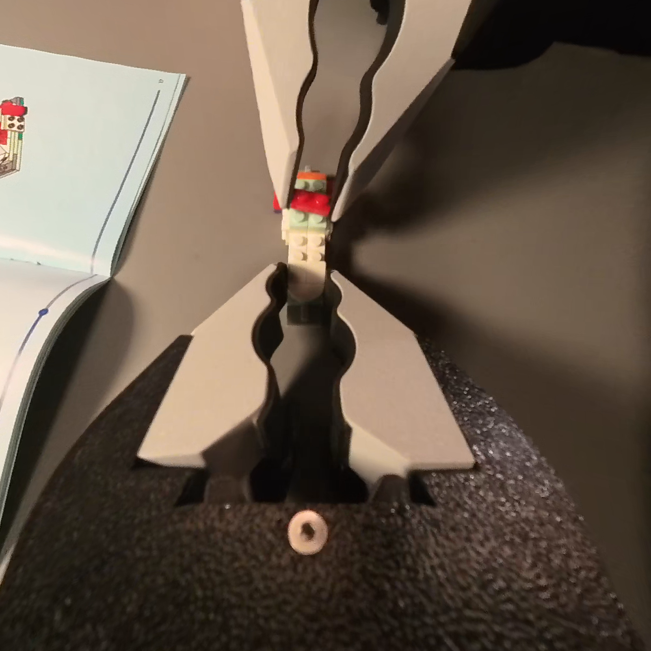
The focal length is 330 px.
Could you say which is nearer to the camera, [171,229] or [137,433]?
[137,433]

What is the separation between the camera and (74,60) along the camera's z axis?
0.551 ft

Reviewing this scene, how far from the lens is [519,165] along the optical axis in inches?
7.13

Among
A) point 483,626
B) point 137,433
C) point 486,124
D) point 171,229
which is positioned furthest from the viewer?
point 486,124

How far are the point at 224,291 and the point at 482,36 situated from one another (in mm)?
213

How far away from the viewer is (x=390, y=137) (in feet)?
0.373

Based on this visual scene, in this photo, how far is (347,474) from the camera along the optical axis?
0.135 metres

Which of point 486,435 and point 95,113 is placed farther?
point 95,113

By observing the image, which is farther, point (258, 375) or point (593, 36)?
point (593, 36)

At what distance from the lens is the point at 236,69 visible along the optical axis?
0.179 m

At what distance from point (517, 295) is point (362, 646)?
15.7 centimetres

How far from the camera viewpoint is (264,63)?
0.319 ft

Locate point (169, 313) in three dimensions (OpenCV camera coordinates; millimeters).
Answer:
(-71, -6, 142)

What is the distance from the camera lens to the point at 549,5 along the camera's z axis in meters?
0.188

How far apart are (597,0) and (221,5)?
223 millimetres

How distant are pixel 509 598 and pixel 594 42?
1.001 ft

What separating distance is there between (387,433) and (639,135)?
0.811 ft

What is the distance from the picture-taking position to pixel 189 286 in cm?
14.6

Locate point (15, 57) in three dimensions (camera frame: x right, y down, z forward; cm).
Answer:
(-17.7, -15.3, 16.4)

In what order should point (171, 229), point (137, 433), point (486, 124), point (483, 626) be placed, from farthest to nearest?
1. point (486, 124)
2. point (171, 229)
3. point (137, 433)
4. point (483, 626)

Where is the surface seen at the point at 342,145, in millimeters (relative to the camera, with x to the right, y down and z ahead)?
(8, -99, 173)

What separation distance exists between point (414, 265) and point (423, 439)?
10.7cm

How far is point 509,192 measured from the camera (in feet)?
0.578
